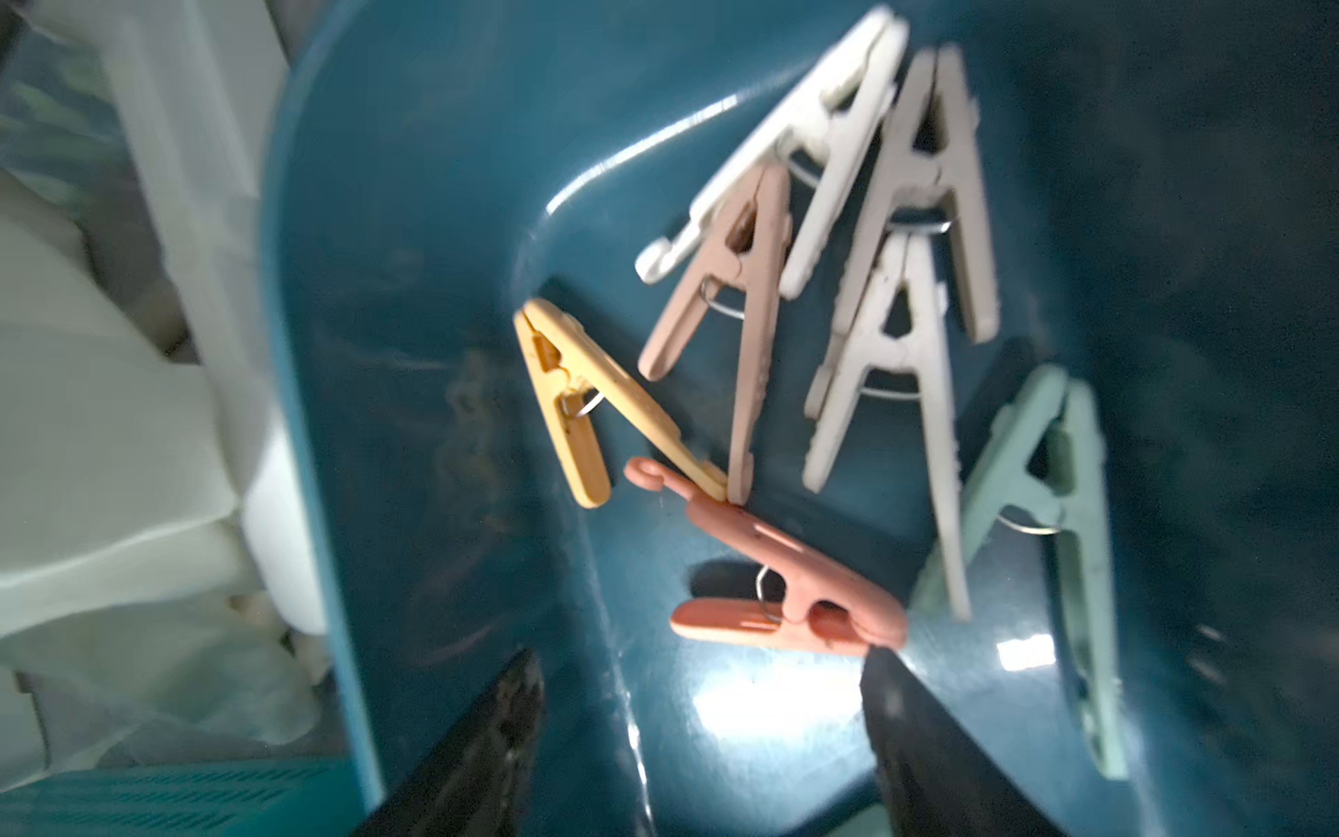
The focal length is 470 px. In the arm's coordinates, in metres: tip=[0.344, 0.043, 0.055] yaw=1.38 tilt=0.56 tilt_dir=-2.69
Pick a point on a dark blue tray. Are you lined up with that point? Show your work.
Dark blue tray: at (405, 289)
Going straight down, the gripper lands at: (736, 610)
Error right in the image ~ -0.078 m
Error up in the image ~ 0.078 m
Image right, in the arm's axes = (cos(yaw), sin(yaw)) = (cos(1.38), sin(1.38)) = (0.190, 0.982)
Image up, in the arm's axes = (-sin(yaw), cos(yaw)) = (-0.982, 0.190)
Move = error right * image right + error up * image up = -0.078 * (0.190, 0.982) + 0.078 * (-0.982, 0.190) = (-0.091, -0.062) m
New position = tip + move = (0.344, 0.043) + (-0.091, -0.062) = (0.253, -0.019) m
Distance to move = sqrt((-0.091)**2 + (-0.062)**2) = 0.110 m
Lined up (within 0.02 m)? 0.110 >= 0.02, so no
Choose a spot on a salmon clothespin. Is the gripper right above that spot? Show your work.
Salmon clothespin: at (789, 601)
Going straight down, the gripper lands at: (736, 610)
Error right in the image ~ 0.015 m
Error up in the image ~ 0.006 m
Image right, in the arm's axes = (cos(yaw), sin(yaw)) = (cos(1.38), sin(1.38)) = (0.190, 0.982)
Image up, in the arm's axes = (-sin(yaw), cos(yaw)) = (-0.982, 0.190)
Move = error right * image right + error up * image up = 0.015 * (0.190, 0.982) + 0.006 * (-0.982, 0.190) = (-0.003, 0.016) m
New position = tip + move = (0.344, 0.043) + (-0.003, 0.016) = (0.341, 0.059) m
Distance to move = sqrt((-0.003)**2 + 0.016**2) = 0.016 m
Lined up (within 0.02 m)? 0.016 < 0.02, so yes
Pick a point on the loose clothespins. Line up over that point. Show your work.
Loose clothespins: at (885, 289)
Going straight down, the gripper lands at: (736, 610)
Error right in the image ~ 0.036 m
Error up in the image ~ 0.074 m
Image right, in the arm's axes = (cos(yaw), sin(yaw)) = (cos(1.38), sin(1.38)) = (0.190, 0.982)
Image up, in the arm's axes = (-sin(yaw), cos(yaw)) = (-0.982, 0.190)
Move = error right * image right + error up * image up = 0.036 * (0.190, 0.982) + 0.074 * (-0.982, 0.190) = (-0.066, 0.049) m
New position = tip + move = (0.344, 0.043) + (-0.066, 0.049) = (0.278, 0.092) m
Distance to move = sqrt((-0.066)**2 + 0.049**2) = 0.082 m
Lined up before moving (within 0.02 m)? 0.082 >= 0.02, so no
